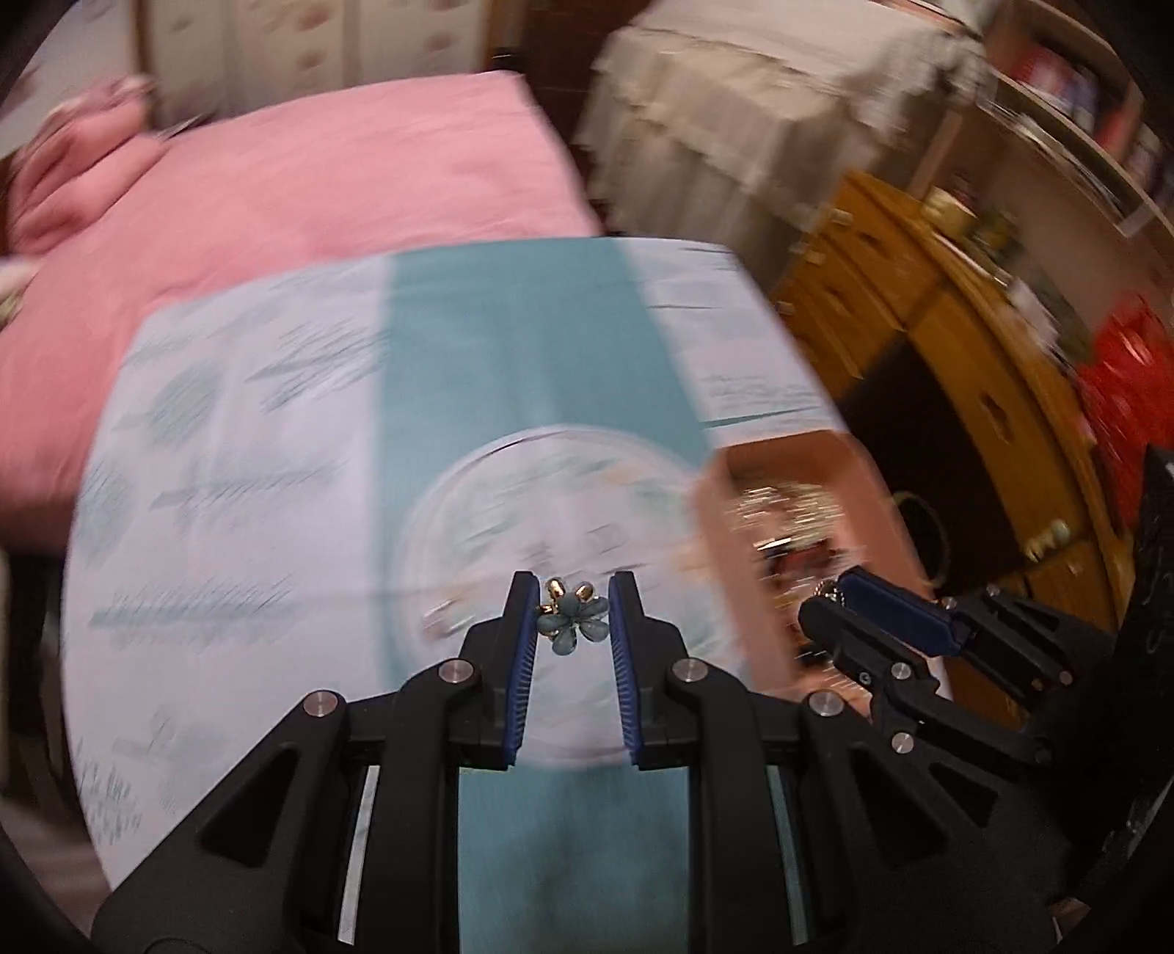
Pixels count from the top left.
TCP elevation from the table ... 114 millimetres
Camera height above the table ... 242 millimetres
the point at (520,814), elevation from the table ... 0 millimetres
